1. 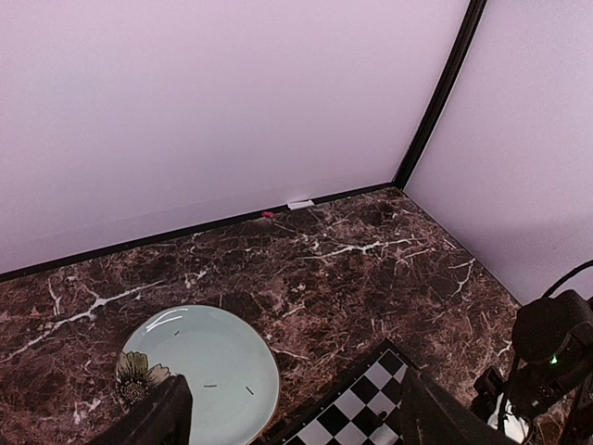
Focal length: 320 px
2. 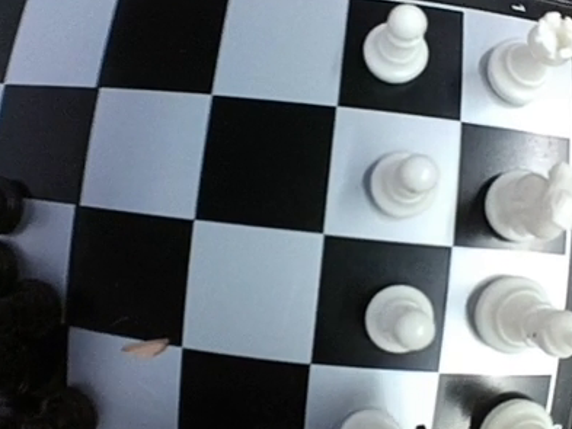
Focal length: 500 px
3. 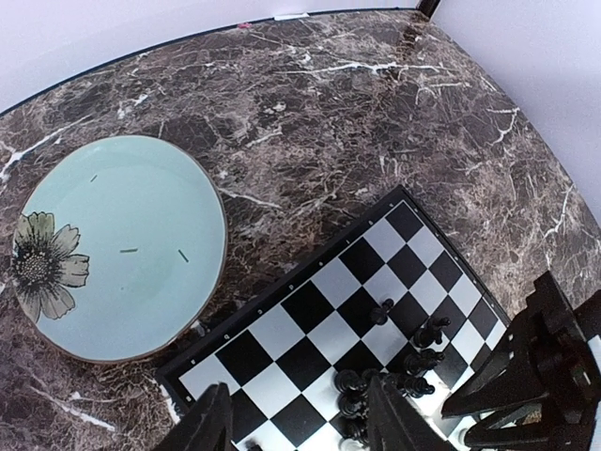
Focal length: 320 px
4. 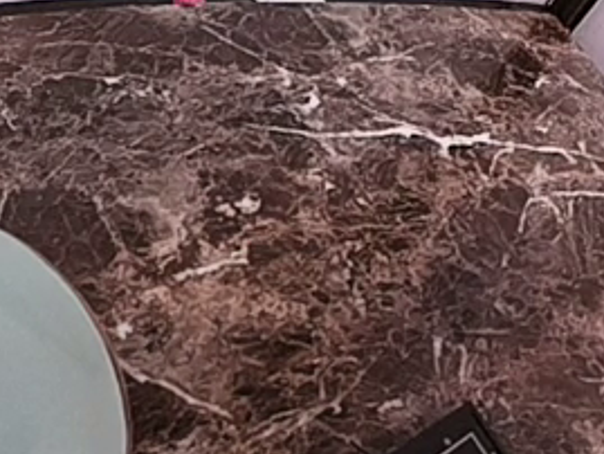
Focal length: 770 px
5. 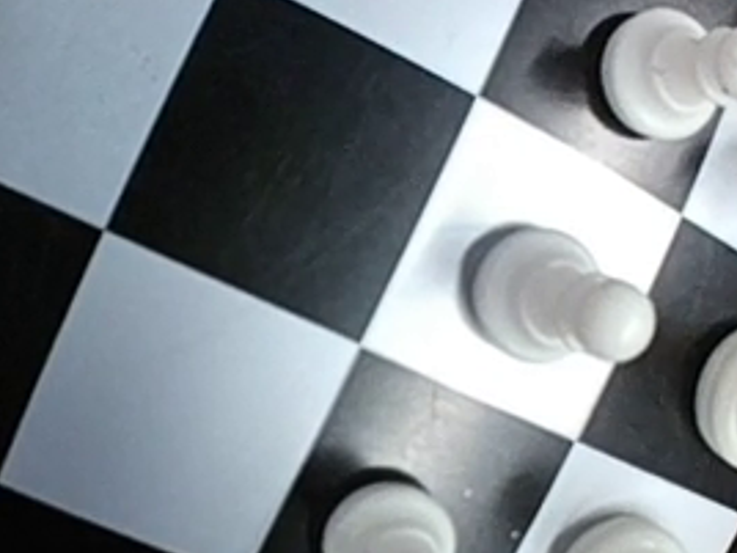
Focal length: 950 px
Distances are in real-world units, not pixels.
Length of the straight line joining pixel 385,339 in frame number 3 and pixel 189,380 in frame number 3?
My estimate is 156mm.
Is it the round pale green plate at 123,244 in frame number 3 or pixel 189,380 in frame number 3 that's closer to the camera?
Pretty sure it's pixel 189,380 in frame number 3.
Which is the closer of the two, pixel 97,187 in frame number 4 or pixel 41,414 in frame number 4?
I'd say pixel 41,414 in frame number 4.
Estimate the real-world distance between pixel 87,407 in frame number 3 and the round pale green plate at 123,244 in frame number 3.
roughly 140mm
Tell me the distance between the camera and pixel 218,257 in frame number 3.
That's 244mm.
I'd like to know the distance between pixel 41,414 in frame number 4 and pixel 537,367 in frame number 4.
That's roughly 283mm.
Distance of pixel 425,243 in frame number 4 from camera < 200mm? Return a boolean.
false
